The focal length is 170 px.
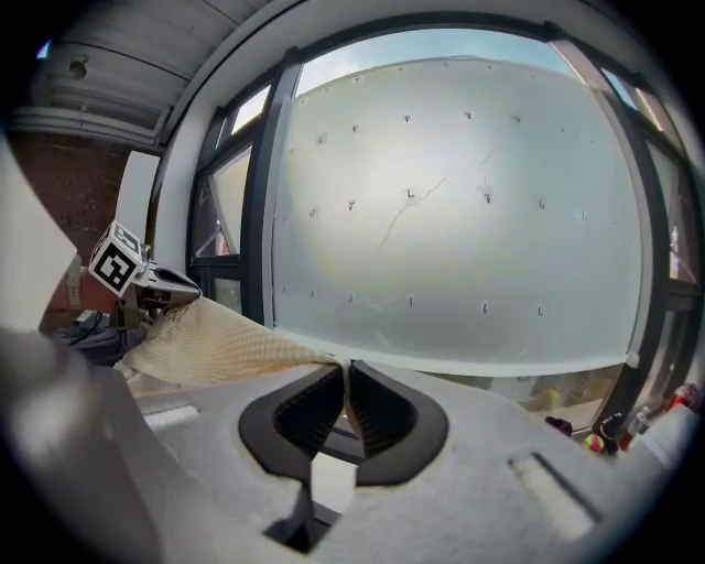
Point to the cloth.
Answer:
(219, 344)

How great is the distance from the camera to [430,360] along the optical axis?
1.524 feet

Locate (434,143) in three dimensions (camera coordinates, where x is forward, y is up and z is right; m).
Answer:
(0.403, 0.430, 0.271)

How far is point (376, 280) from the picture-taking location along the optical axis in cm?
52.4

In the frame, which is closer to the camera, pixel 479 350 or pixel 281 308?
pixel 479 350

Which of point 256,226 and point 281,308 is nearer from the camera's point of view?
point 256,226

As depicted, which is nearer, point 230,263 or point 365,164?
point 365,164

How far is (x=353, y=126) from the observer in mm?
508

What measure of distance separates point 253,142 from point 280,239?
1.735 feet

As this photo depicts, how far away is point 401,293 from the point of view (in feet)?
1.619

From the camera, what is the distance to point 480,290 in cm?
39.4

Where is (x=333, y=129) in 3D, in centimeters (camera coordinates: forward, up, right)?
(54.4, 61.9, -6.3)

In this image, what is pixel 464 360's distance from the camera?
0.420 m

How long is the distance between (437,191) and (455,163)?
0.361ft

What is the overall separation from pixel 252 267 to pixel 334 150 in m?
0.577

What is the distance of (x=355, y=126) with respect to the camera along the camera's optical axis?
1.656 feet

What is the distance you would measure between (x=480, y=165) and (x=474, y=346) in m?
0.537

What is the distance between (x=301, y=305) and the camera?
2.180 feet
